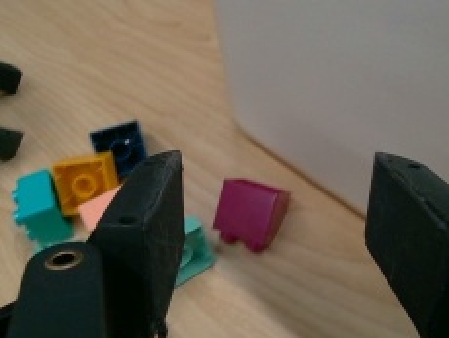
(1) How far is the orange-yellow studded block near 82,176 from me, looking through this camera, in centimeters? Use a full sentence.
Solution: The orange-yellow studded block near 82,176 sits 24.8 cm from the camera.
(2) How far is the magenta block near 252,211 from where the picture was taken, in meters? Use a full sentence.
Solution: The estimated depth of the magenta block near 252,211 from the camera is 0.225 m.
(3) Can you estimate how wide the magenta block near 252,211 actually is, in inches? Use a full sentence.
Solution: To fit around the magenta block near 252,211, the fingers should spread 1.4 in.
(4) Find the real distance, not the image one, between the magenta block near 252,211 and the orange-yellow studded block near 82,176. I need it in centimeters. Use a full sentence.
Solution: Going straight from the magenta block near 252,211 to the orange-yellow studded block near 82,176 covers 10.3 cm.
